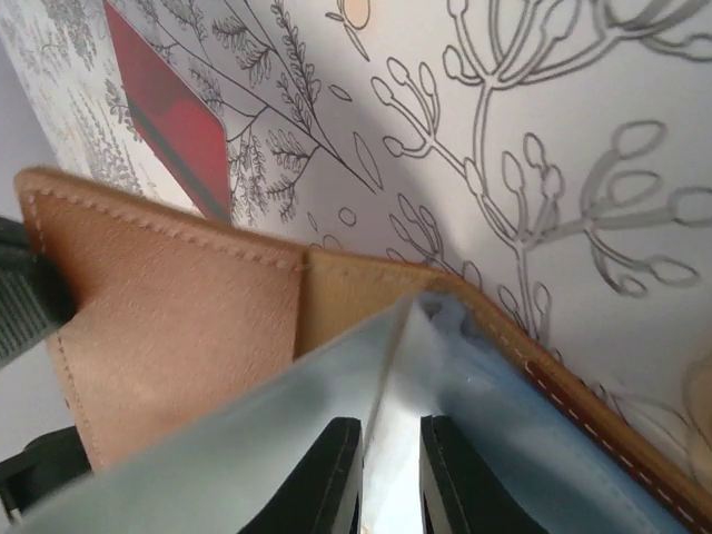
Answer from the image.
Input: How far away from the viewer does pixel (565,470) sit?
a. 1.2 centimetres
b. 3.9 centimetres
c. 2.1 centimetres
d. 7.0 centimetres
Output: d.
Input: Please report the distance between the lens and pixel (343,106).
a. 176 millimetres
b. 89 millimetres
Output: b.
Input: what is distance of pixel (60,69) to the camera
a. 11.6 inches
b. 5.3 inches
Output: a.
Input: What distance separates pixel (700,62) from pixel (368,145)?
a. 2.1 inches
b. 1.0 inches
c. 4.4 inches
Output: a.
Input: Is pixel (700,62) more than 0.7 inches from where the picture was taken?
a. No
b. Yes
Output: b.
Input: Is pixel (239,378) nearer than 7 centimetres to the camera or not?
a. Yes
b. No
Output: b.
